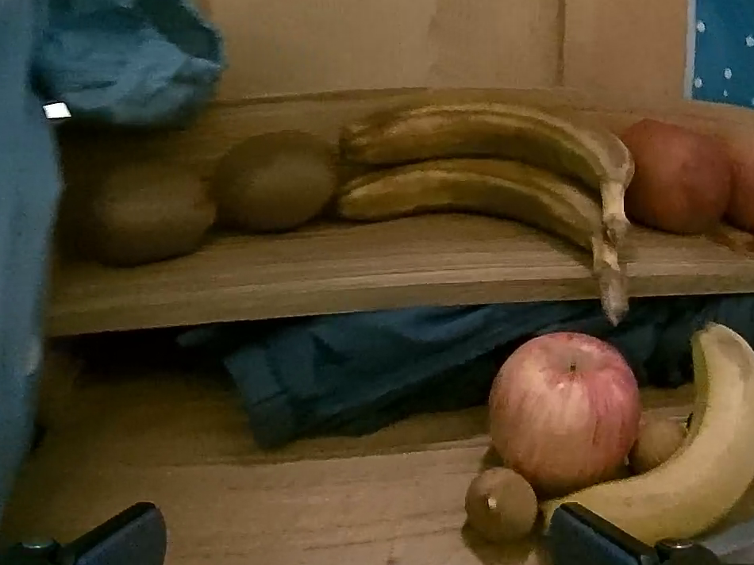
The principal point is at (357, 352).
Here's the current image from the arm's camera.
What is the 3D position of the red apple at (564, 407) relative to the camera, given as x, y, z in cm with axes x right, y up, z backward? (7.4, -1.5, -20.2)
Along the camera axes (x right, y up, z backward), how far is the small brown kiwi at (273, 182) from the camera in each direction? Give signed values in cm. (-3.9, 8.7, -27.3)
